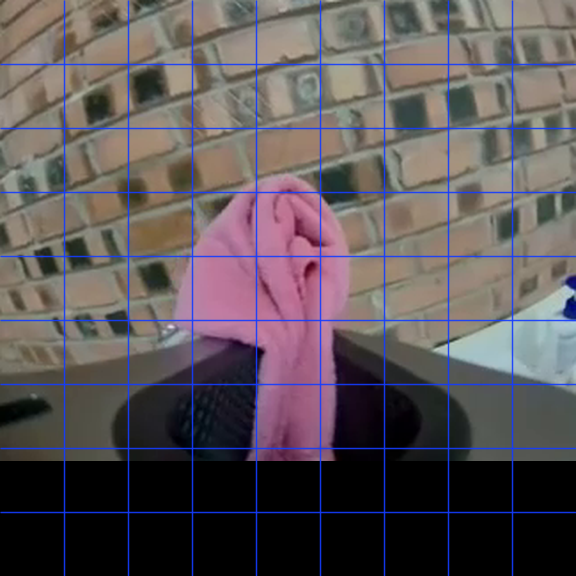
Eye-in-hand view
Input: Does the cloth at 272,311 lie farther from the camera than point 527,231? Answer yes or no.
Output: No.
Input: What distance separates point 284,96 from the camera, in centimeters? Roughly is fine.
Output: 28 cm from the camera.
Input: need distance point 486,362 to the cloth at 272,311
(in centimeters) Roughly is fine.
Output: Straight line: 44 cm.
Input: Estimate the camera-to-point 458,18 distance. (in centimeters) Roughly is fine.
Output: Around 24 cm.
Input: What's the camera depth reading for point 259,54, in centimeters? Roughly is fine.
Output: Approximately 26 cm.
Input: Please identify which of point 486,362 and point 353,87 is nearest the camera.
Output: Should be point 353,87.
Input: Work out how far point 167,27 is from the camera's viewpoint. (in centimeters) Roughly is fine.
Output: 25 cm, roughly.
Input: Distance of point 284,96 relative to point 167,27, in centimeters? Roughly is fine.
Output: Looks like 17 cm.
